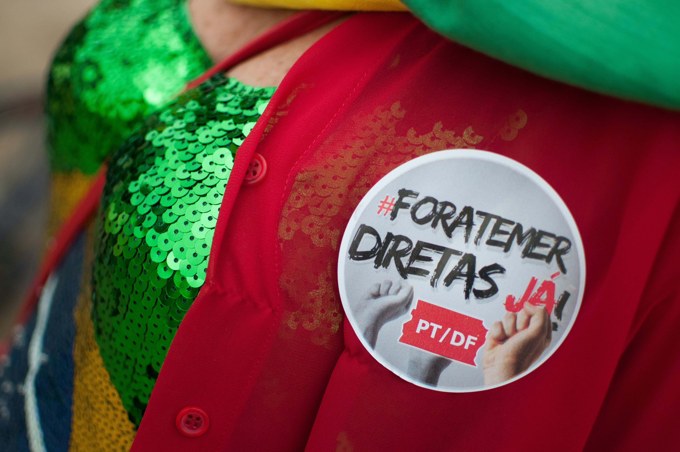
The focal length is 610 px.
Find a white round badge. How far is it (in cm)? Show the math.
Position in the image: (460, 269)
Opposite edges: (338, 282), (583, 259)
Apparent span = √((583 − 338)² + (282 − 259)²) = 246 px
Real span ≈ 8.4 cm
Distance from the camera = focal length × real span / apparent span = 610 × 8.4 / 246 = 20.8 cm
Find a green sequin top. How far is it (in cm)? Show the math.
Position in the image: (162, 227)
Opposite edges: (130, 417), (214, 77)
Apparent span = √((214 − 130)² + (417 − 77)²) = 350 px
Real span ≈ 13.3 cm
Distance from the camera = focal length × real span / apparent span = 610 × 13.3 / 350 = 23.2 cm
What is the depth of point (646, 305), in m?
0.21
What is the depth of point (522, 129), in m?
0.21
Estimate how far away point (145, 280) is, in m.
0.22
